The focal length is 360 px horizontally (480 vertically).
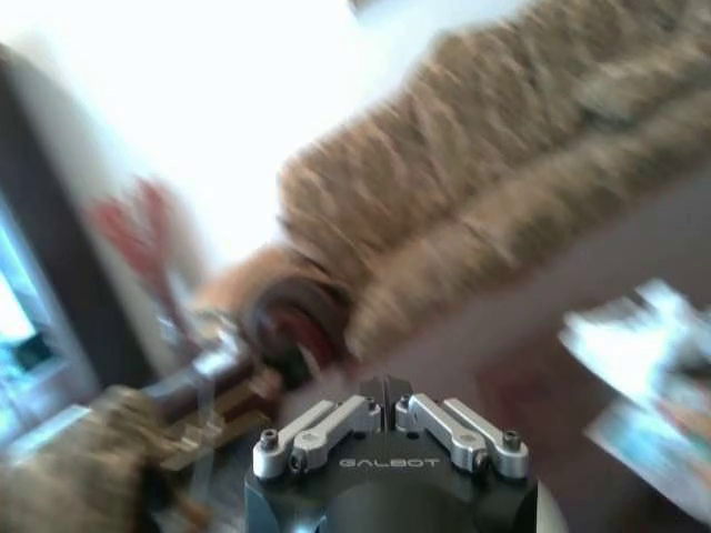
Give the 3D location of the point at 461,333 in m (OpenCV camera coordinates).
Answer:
(0.180, 0.082, 0.635)

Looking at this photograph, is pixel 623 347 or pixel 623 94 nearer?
pixel 623 347

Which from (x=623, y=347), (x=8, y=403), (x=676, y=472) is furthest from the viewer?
(x=8, y=403)

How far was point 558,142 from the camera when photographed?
158.8 centimetres

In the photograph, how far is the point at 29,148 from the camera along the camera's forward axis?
186.7 centimetres

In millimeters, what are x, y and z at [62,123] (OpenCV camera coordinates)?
(-1629, -608, 1964)

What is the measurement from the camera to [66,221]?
6.304ft

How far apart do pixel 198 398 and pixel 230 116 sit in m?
1.162

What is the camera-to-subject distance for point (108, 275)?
2064mm

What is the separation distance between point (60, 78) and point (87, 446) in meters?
1.881

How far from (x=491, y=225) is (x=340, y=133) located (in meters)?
0.842

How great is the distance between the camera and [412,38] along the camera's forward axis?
1.867 m

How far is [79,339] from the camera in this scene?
1766 millimetres

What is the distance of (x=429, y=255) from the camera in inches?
50.29

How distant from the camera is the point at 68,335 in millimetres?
1734

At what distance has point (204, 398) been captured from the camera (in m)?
1.316

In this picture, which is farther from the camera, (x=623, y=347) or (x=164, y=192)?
(x=164, y=192)

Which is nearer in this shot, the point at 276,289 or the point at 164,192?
the point at 276,289

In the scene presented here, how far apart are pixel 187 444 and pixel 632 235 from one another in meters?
1.426

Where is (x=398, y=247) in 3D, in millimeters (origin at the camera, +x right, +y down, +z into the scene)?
(176, -84, 1639)

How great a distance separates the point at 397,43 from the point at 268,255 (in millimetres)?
1055

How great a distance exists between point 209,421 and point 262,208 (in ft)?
3.134

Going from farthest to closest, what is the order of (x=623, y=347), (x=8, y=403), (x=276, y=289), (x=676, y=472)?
(x=8, y=403), (x=276, y=289), (x=623, y=347), (x=676, y=472)
